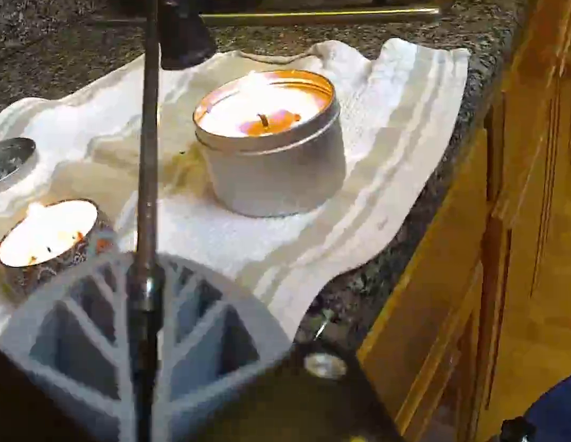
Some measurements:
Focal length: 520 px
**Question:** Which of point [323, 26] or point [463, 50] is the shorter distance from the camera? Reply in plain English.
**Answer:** I'd say point [463, 50].

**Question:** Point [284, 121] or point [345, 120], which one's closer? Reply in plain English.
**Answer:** Point [284, 121] is nearer the lens.

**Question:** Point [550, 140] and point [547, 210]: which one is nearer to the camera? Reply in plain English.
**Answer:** Point [550, 140] is closest.

